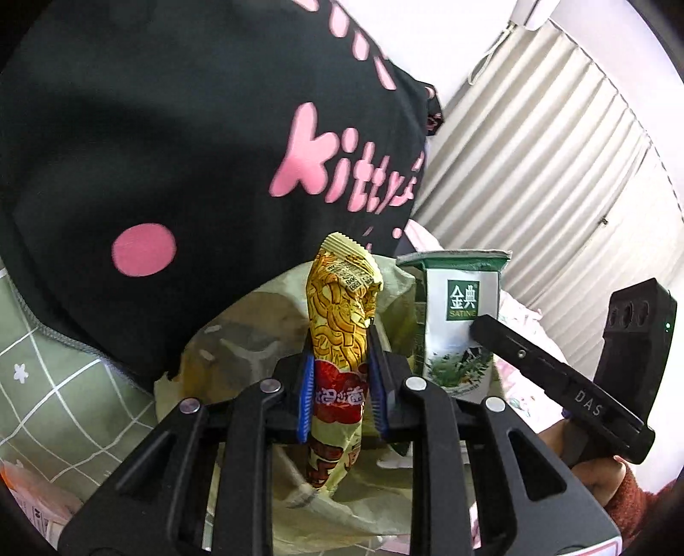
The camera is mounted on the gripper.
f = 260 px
> In this picture, how far from the camera is the spot at pixel (402,327), in cm?
23
> From where the camera stands, is the spot at pixel (398,161) or the spot at pixel (358,173) closer?
spot at pixel (358,173)
> Check whether the spot at pixel (342,442) lies at a greater depth than the spot at pixel (318,58).
No
> camera distance: the spot at pixel (128,313) less than the spot at pixel (488,72)?
Yes
> Estimate the real-world distance between the spot at pixel (398,161) and the spot at pixel (358,173). Give it in cm.
13
